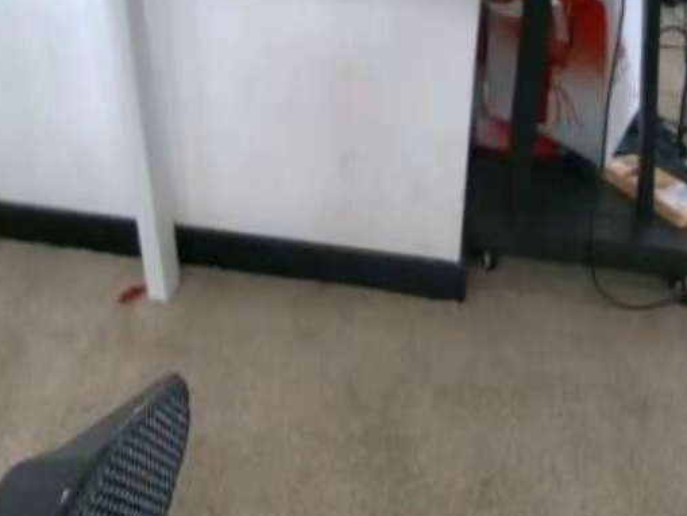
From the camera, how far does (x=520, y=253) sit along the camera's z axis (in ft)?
3.32

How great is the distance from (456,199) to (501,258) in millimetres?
182

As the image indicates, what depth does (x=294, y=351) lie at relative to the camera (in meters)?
0.87

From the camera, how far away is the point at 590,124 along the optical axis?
3.445ft

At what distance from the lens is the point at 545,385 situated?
82.4 centimetres

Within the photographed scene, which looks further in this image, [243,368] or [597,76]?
[597,76]

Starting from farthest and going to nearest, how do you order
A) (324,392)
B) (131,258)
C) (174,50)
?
(131,258)
(174,50)
(324,392)

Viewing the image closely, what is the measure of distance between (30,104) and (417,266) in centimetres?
58.0

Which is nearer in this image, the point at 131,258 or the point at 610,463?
the point at 610,463

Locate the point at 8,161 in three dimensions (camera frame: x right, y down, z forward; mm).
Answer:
(-493, -105, 1027)

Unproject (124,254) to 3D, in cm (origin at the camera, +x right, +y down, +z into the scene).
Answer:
(-33.0, -0.2, 104.1)

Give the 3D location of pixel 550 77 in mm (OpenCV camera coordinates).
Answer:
(341, -220, 1061)

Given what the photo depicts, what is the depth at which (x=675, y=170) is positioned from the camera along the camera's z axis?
3.662ft

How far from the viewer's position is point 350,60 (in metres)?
0.87

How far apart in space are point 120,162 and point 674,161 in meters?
0.94

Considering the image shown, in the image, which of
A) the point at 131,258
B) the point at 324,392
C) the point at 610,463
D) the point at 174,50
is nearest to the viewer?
the point at 610,463

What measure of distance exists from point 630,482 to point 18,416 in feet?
2.30

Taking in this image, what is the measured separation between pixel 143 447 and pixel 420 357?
0.78 m

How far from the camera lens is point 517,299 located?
967 mm

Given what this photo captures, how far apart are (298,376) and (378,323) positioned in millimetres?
143

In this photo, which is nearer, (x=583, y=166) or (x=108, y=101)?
(x=108, y=101)

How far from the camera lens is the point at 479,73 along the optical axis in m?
1.09

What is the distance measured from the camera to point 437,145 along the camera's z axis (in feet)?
2.93
